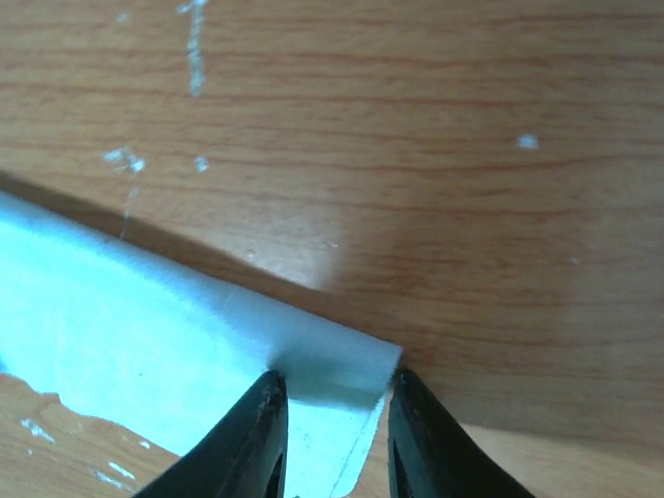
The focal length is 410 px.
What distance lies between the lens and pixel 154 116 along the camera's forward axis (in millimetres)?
87

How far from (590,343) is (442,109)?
0.054 metres

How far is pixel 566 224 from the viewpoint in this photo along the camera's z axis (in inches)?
2.87

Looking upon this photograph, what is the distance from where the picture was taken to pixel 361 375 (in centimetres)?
9.0

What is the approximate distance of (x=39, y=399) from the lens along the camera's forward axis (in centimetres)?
13.6

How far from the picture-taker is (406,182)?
7.8cm

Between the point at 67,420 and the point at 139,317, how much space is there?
0.063 meters

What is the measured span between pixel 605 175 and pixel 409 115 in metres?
0.035

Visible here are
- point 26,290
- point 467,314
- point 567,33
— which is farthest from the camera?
point 26,290

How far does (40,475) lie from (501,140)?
191mm

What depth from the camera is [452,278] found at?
3.25 inches

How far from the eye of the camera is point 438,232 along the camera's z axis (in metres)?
0.080

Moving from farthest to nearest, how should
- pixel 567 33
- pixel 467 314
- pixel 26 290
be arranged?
1. pixel 26 290
2. pixel 467 314
3. pixel 567 33

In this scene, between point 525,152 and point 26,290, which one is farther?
point 26,290

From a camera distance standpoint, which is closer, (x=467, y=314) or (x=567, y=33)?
(x=567, y=33)

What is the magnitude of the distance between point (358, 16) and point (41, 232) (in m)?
0.092

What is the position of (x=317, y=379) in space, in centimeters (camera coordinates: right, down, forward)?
(-0.3, 3.0, 9.4)

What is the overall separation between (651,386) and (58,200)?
139 mm

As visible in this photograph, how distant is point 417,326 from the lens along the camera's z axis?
88 millimetres

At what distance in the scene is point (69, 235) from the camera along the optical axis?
0.101m

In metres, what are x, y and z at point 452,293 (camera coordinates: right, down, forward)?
(0.024, 0.009, 0.084)

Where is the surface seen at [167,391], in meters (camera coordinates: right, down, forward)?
(-0.046, 0.040, 0.114)

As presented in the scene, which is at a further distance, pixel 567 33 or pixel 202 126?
pixel 202 126
